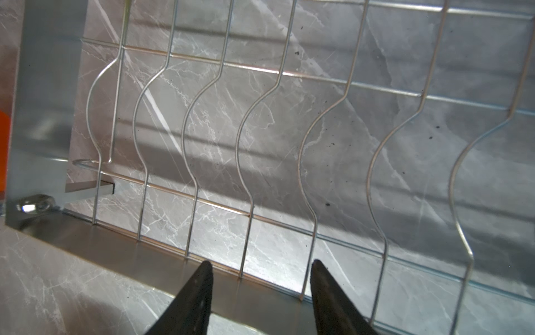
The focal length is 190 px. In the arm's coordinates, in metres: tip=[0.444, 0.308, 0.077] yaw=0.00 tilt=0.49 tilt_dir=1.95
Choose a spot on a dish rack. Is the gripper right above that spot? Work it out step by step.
Dish rack: at (49, 168)
Going straight down, the gripper lands at: (277, 228)
Gap right in the image ≈ -0.155 m
Gap up in the image ≈ 0.045 m
Image right, in the arm's axes = (cos(yaw), sin(yaw)) = (cos(0.00), sin(0.00)) = (1.000, 0.000)
Image up, in the arm's axes = (-sin(yaw), cos(yaw)) = (0.000, 1.000)
Move = gap right × image right + gap up × image up = -0.155 × (1.000, 0.000) + 0.045 × (0.000, 1.000) = (-0.155, 0.045) m
New position = tip + move = (0.444, 0.308) + (-0.155, 0.045) = (0.289, 0.353) m
Distance to move = √((-0.155)² + 0.045²) = 0.161 m
Lined up (within 0.02 m)? 0.161 ≥ 0.02, so no
